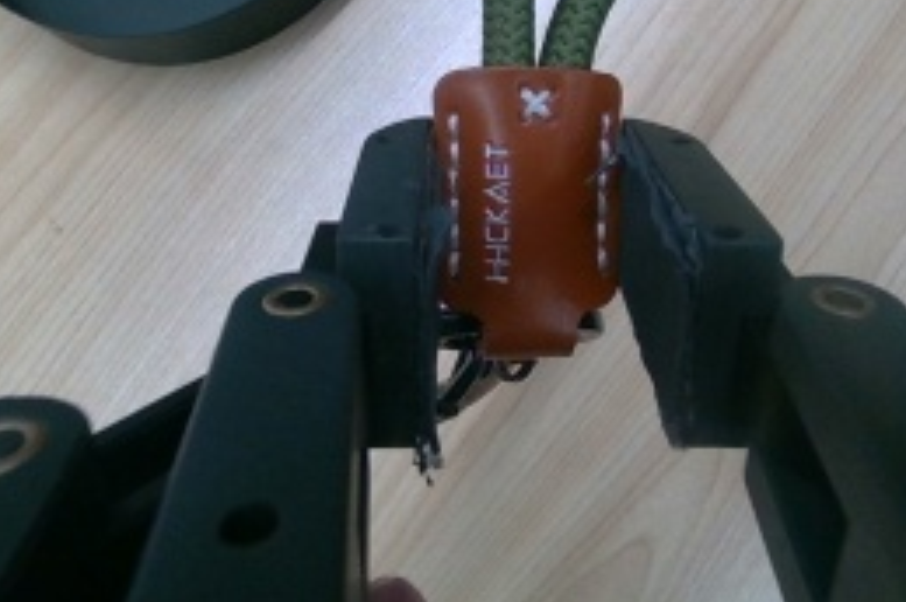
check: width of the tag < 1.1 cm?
No
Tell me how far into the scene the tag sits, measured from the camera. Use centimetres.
9.2 cm
